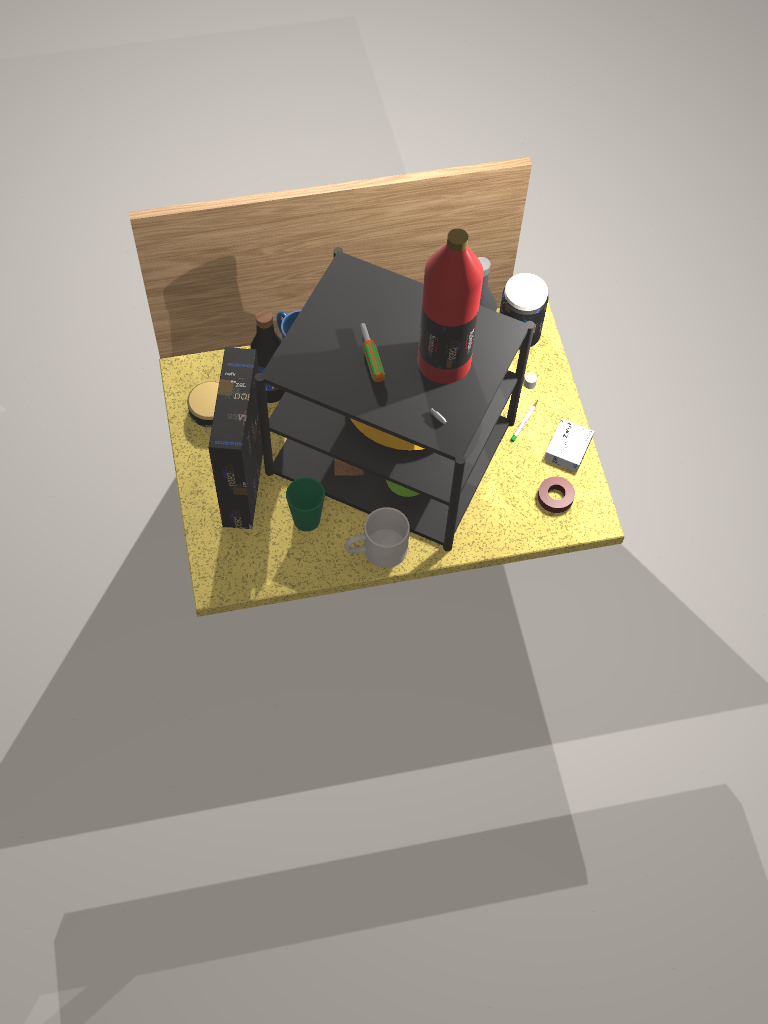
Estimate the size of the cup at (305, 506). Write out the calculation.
Actual size ≈ 9.8 cm
Edges: (305, 477), (305, 531)
Apparent size = 531 - 477 = 54 px
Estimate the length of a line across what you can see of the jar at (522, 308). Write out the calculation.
Actual size ≈ 8.2 cm
Edges: (501, 304), (544, 313)
Apparent size = √((544 - 501)² + (313 - 304)²) = 44 px
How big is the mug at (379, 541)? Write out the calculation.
Actual size ≈ 10.2 cm
Edges: (370, 561), (395, 509)
Apparent size = √((395 - 370)² + (561 - 509)²) = 58 px
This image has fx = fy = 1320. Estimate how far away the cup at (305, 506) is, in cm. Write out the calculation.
Distance = focal length · actual size / apparent size = 1320 · 9.8 / 54 = 239.6 cm
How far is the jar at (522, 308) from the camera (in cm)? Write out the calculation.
Distance = focal length · actual size / apparent size = 1320 · 8.2 / 44 = 246.0 cm
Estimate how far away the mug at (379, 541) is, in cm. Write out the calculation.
Distance = focal length · actual size / apparent size = 1320 · 10.2 / 58 = 232.1 cm
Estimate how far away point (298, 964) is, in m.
2.788
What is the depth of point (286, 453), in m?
2.420
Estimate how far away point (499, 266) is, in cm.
287.5
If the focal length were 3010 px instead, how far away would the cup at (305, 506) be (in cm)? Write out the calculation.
Distance = focal length · actual size / apparent size = 3010 · 9.8 / 54 = 546.3 cm
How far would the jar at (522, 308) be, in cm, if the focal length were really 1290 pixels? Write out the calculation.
Distance = focal length · actual size / apparent size = 1290 · 8.2 / 44 = 240.4 cm
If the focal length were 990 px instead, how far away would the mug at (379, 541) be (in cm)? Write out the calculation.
Distance = focal length · actual size / apparent size = 990 · 10.2 / 58 = 174.1 cm
